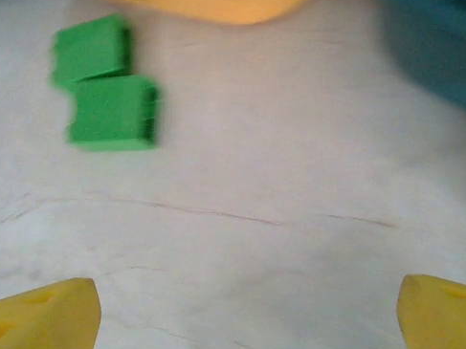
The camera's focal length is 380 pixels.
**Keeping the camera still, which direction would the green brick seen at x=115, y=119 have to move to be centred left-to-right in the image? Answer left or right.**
right

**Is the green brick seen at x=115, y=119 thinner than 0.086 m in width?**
yes

